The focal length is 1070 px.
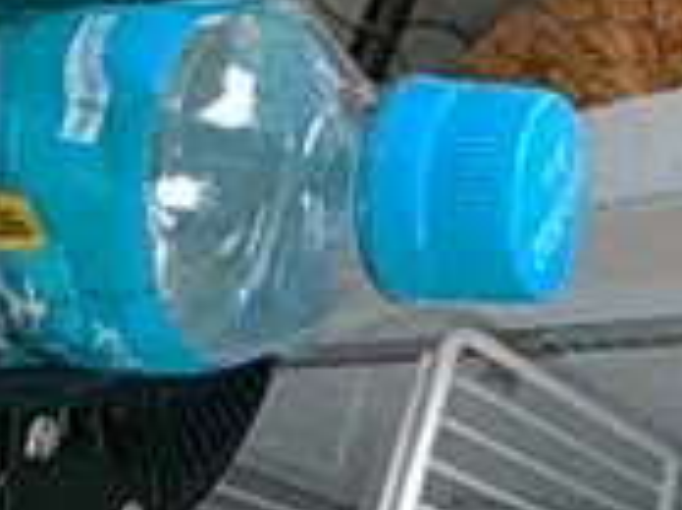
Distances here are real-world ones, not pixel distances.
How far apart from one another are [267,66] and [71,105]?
25 millimetres

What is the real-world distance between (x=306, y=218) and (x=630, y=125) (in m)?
0.191

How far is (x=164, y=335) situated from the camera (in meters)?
0.154

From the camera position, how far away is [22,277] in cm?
15.7

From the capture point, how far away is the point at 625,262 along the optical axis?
0.347m

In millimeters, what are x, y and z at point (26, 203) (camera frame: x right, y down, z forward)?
(-39, -7, 153)

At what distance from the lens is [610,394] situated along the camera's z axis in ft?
1.536

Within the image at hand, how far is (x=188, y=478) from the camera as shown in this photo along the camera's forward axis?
17.0cm

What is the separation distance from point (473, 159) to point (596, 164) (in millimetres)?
191

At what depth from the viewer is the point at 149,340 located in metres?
0.155

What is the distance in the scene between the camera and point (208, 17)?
150 millimetres

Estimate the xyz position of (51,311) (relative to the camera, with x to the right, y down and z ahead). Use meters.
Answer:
(-0.037, 0.007, 0.157)

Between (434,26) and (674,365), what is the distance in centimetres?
115.8

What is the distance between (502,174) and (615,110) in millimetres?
200

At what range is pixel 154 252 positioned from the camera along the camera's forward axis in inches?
5.78

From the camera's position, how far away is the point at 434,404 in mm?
407

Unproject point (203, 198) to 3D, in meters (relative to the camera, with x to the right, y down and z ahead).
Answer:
(-0.017, -0.008, 0.149)

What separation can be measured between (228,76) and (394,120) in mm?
23
